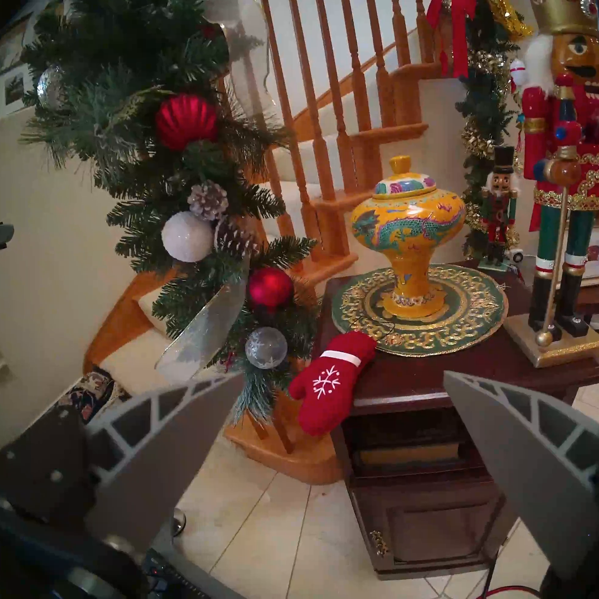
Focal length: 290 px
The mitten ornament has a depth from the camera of 0.298 m.
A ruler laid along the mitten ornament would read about 0.122 m.
